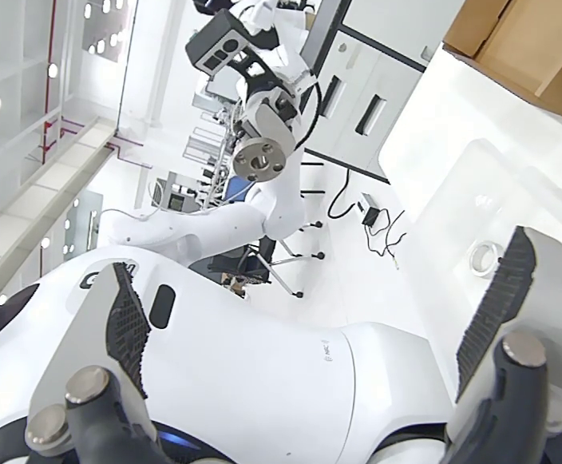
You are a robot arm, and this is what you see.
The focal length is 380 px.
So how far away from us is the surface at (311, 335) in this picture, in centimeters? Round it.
55 cm.

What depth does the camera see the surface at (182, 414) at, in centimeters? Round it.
42 cm.

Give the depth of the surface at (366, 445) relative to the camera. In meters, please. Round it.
0.47 m.

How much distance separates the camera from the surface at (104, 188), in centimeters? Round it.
638 cm.

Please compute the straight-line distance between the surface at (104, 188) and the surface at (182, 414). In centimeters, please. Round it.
661 cm.

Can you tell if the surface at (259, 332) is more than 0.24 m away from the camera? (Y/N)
Y.

